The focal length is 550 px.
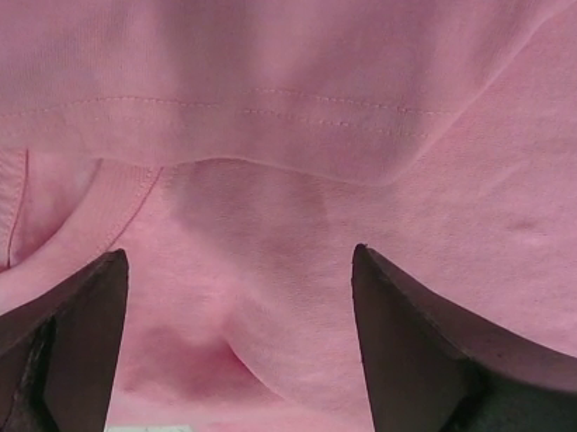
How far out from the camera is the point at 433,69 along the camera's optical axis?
0.146 metres

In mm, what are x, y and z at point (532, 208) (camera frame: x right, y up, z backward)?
(70, 2, -164)

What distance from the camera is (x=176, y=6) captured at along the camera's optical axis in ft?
0.476

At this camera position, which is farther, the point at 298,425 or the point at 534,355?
the point at 298,425

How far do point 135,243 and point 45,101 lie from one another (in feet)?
0.195

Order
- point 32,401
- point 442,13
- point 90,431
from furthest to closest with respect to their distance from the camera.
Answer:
point 442,13 → point 90,431 → point 32,401

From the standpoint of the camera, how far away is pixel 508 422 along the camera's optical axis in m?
0.065

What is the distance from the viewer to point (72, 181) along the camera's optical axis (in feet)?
0.590

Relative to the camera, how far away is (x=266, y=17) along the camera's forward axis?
0.473 feet

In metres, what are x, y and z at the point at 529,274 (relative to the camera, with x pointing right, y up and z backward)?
(0.074, -0.018, -0.177)

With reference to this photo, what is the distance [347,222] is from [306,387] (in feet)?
0.212

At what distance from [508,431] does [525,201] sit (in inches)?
4.39

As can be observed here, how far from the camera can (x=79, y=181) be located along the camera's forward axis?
179mm

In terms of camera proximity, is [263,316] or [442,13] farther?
[263,316]

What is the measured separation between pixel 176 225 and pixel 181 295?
31mm

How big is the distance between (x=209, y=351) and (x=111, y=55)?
111 mm

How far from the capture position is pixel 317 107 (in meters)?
0.155

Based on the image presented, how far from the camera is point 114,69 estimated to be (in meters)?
0.152

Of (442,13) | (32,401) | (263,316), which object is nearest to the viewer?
(32,401)

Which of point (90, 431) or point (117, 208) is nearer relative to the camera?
point (90, 431)

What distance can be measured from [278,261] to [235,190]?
0.029 metres

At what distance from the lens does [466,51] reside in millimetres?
143

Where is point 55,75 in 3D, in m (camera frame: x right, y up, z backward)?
(-0.065, 0.039, -0.148)
